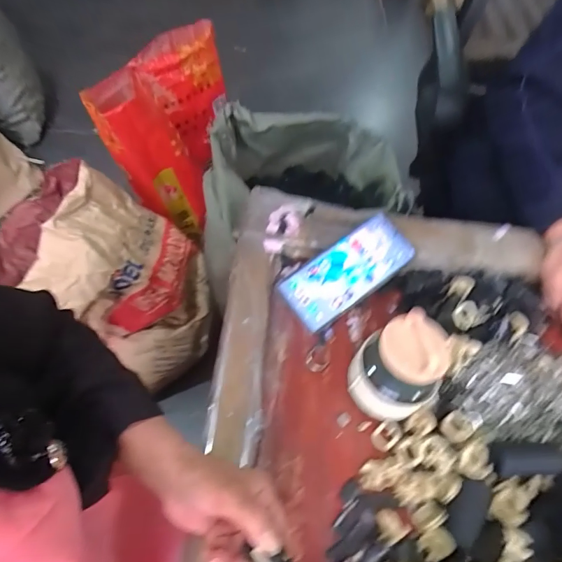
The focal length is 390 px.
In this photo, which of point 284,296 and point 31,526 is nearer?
point 31,526

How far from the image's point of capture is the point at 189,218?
1.026m

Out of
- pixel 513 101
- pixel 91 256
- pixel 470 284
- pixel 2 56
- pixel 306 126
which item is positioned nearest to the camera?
pixel 470 284

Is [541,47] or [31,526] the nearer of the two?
[31,526]

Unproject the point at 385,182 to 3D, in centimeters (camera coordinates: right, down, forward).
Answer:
(21.0, -19.7, 79.2)

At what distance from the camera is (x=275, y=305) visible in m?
0.471

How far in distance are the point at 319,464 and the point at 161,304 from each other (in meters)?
0.596

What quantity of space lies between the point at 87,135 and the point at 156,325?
1221 millimetres

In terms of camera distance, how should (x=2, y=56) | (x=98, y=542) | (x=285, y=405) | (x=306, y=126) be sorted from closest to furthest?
1. (x=98, y=542)
2. (x=285, y=405)
3. (x=306, y=126)
4. (x=2, y=56)

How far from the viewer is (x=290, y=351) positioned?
447 mm

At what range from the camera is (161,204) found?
985 millimetres

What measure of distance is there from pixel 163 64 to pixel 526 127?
743 mm

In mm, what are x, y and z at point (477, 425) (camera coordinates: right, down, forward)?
(196, 144, 393)

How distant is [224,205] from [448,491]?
1.924ft

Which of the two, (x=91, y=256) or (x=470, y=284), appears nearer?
(x=470, y=284)

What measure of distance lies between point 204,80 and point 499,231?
2.472 feet

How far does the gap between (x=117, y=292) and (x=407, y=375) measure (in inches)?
26.00

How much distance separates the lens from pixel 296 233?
1.672 ft

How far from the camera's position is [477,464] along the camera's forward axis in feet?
1.202

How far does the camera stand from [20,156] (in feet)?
4.716

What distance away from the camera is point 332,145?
3.058ft

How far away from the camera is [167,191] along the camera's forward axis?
0.943 m

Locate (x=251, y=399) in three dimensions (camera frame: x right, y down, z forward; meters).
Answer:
(-0.030, 0.120, 0.399)
